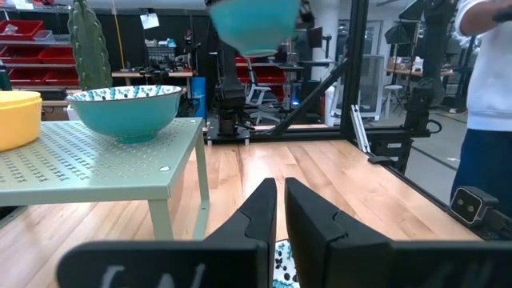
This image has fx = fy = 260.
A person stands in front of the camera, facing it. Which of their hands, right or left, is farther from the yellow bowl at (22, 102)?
left
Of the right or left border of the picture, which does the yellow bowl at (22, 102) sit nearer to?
left
